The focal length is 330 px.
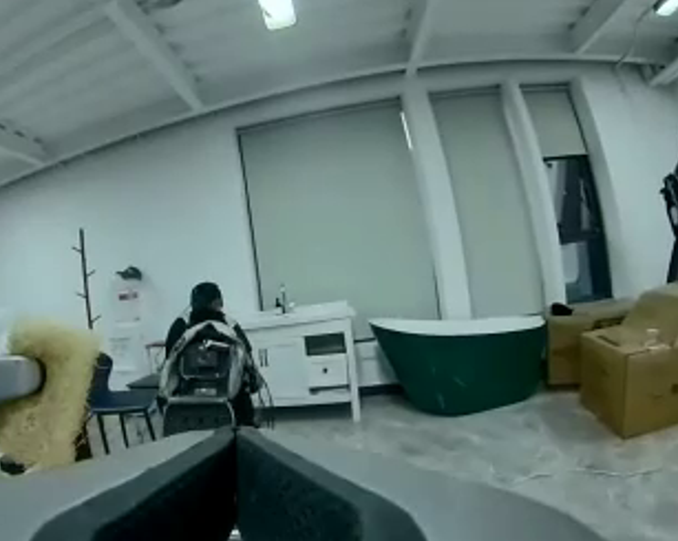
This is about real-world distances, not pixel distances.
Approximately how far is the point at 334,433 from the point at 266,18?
2600 millimetres

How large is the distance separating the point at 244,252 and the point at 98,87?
1.925 meters

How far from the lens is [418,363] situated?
222.8cm

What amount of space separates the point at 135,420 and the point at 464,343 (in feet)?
8.219

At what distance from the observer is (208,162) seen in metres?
2.815

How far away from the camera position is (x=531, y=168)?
290.1 centimetres

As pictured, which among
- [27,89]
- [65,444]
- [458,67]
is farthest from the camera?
[458,67]

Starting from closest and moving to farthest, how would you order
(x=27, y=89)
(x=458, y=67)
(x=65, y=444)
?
(x=65, y=444), (x=27, y=89), (x=458, y=67)

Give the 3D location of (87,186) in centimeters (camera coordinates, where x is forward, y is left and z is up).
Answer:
(271.4, 251.7, 89.3)

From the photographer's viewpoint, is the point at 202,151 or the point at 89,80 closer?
the point at 89,80

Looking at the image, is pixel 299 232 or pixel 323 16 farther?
pixel 299 232

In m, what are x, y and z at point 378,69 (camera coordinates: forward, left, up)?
(2.686, -0.409, 1.694)

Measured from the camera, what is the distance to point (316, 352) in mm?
2301

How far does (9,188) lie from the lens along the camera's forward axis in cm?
265.6

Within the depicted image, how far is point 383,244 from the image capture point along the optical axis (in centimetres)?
294.7

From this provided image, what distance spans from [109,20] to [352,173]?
2.231 metres

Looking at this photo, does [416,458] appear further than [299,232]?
No

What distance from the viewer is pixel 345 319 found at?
7.617 ft

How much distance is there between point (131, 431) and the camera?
2.053 metres

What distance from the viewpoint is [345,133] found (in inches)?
116.91

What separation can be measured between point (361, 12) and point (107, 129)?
2.537 meters

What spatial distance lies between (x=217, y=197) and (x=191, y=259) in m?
0.613

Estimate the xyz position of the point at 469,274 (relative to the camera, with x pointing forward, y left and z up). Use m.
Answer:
(2.947, -1.125, -0.038)
